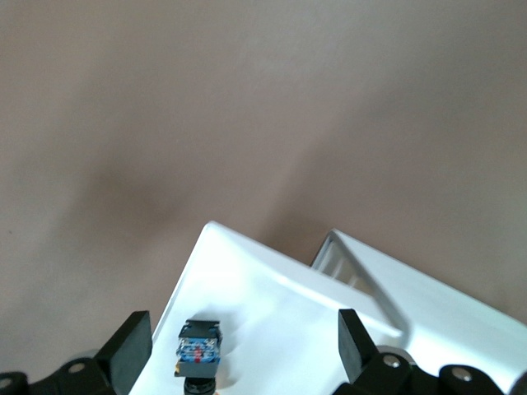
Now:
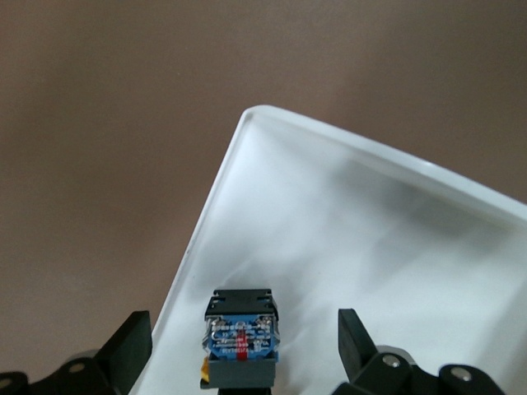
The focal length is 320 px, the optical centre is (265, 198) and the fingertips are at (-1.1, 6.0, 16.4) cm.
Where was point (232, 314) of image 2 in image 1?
[193, 337]
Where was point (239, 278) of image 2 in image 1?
[201, 313]
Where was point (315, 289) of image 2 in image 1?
[246, 322]
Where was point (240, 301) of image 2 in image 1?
[198, 329]
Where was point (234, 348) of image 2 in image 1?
[193, 356]
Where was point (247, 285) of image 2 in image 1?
[205, 318]
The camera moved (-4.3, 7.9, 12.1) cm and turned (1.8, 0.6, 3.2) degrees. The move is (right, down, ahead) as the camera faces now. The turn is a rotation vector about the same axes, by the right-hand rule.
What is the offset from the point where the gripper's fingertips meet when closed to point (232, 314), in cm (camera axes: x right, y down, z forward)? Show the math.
Match in image 1: (193, 337)
Lens distortion: small, but the point shifts too little to triangulate reliably
Depth: about 15.4 cm
Right of the camera = (x - centre x) * depth / focal length = (232 - 265) * 15.4 / 320 = -1.6 cm
Down from the camera = (y - centre y) * depth / focal length = (314 - 198) * 15.4 / 320 = 5.6 cm
From the fingertips = (right, down, depth) - fingertips = (-1.6, 5.6, 15.4) - (-1.1, 6.0, 16.4) = (-0.5, -0.4, -1.0) cm
Is that point where the fingertips would close? yes
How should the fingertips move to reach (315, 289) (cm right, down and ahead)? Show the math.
Match in image 1: (246, 322)
Lens distortion: small
Corrected for the turn = (246, 322) rotated by (-1.8, -0.6, -3.2) degrees = (250, 335)
Shift in x = 250 - 315 = -65 px
Pixels from centre = 250 - 265 = -15 px
Depth = (focal length * move right - pixels from centre * move ahead) / shift = (320 * (-4.3) - (-15) * 12.1) / (-65) = (-1376 - (-181.5)) / (-65) = -1194.5 / (-65) = 18.4 cm
Right of the camera = (x - centre x) * depth / focal length = (315 - 265) * 18.4 / 320 = 2.9 cm
Down from the camera = (y - centre y) * depth / focal length = (289 - 198) * 18.4 / 320 = 5.2 cm
From the fingertips = (right, down, depth) - fingertips = (2.9, 5.2, 18.4) - (-1.1, 6.0, 16.4) = (4.0, -0.8, 2.0) cm
Is that point where the fingertips would close? no
